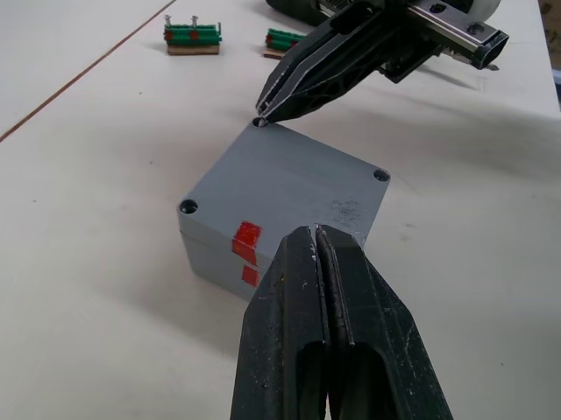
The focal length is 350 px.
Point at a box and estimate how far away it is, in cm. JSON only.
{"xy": [215, 254], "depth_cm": 15.2}
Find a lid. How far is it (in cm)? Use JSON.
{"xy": [286, 179], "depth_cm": 15.6}
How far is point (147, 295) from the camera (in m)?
0.173
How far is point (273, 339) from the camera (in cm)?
5.9
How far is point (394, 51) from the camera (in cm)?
16.9
